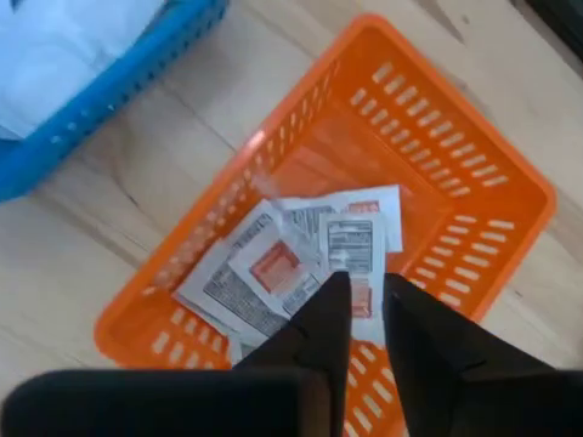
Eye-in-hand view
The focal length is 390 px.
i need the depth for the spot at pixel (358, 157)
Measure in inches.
roughly 7.9 inches
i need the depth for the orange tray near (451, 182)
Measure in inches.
roughly 7.7 inches
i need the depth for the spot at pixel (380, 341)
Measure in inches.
roughly 7.6 inches
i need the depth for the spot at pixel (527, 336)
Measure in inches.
roughly 8.6 inches
